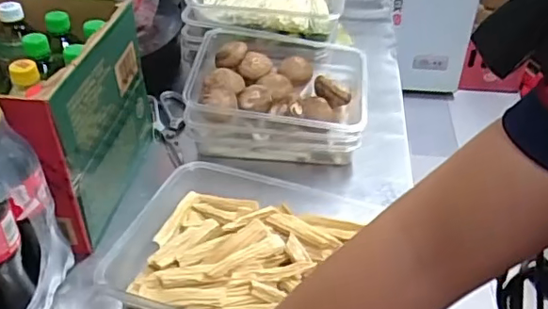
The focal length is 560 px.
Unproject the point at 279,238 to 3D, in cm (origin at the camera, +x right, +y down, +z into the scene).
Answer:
(0.6, 10.4, 69.1)

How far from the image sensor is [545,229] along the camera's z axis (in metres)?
0.280

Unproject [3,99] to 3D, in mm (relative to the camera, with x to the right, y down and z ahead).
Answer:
(-265, -54, 550)

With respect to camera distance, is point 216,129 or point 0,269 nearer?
point 0,269

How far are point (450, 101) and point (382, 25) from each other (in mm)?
1213

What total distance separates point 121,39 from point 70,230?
255mm

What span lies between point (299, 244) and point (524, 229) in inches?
16.21

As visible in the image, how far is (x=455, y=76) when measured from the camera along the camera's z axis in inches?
90.53

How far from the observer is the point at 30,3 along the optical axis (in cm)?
77.4

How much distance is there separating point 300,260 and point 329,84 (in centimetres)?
30.9

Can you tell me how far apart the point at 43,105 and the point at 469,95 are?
2038 millimetres

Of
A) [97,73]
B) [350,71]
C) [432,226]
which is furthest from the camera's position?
[350,71]

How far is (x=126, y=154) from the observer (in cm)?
77.6

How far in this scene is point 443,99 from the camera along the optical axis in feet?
7.611

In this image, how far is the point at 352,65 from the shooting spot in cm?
94.4

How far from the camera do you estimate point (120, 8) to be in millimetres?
742

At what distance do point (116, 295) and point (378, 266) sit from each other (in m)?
0.373

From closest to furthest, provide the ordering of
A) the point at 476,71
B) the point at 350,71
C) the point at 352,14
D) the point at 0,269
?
the point at 0,269 < the point at 350,71 < the point at 352,14 < the point at 476,71

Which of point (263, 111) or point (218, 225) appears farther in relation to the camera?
point (263, 111)

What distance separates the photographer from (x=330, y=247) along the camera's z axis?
681 millimetres

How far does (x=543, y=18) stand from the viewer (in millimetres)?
258

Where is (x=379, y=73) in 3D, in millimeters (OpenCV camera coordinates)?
(200, -152, 1063)

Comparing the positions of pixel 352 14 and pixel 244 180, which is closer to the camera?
pixel 244 180
